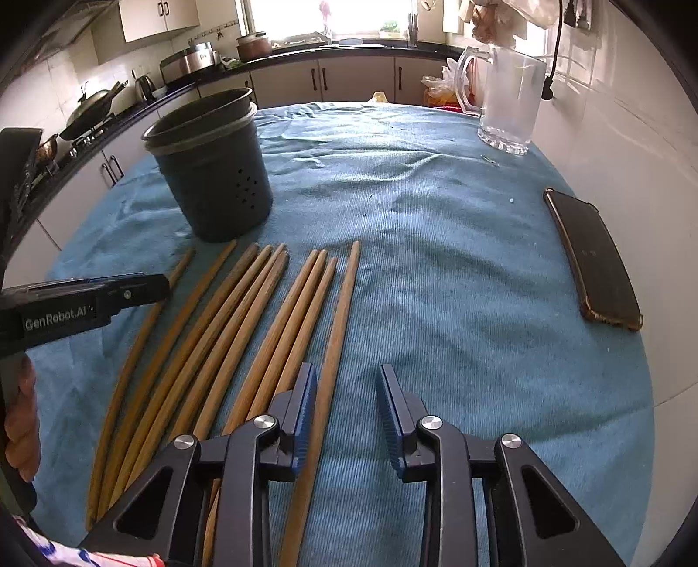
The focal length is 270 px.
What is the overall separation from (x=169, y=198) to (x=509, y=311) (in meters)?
0.34

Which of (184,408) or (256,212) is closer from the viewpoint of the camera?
(184,408)

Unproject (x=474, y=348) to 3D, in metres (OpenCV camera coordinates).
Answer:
(0.070, 0.026, 0.131)

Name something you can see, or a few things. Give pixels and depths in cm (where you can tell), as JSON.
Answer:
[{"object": "dark round holder", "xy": [214, 175], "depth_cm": 14.2}, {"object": "black phone", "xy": [593, 262]}, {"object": "clear glass pitcher", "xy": [506, 100]}]

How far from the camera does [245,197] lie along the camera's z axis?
0.558 feet

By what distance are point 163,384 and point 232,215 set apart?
123mm

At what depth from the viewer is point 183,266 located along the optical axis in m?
0.17

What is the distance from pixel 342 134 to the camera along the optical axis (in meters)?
0.28

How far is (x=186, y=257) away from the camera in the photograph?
0.590ft

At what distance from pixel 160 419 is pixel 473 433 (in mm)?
163

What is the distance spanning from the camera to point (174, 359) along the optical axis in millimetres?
132

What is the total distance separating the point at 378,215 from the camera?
19.2 centimetres

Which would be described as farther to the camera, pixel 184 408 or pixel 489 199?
pixel 489 199

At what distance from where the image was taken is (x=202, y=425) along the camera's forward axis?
4.32 inches

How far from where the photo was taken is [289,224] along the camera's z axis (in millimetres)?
193

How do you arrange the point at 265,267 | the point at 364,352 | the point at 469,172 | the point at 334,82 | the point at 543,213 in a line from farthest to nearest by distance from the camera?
1. the point at 334,82
2. the point at 469,172
3. the point at 543,213
4. the point at 265,267
5. the point at 364,352

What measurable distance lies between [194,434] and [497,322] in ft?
0.58

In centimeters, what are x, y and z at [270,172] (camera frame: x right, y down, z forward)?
(-7.4, -12.9, 24.1)
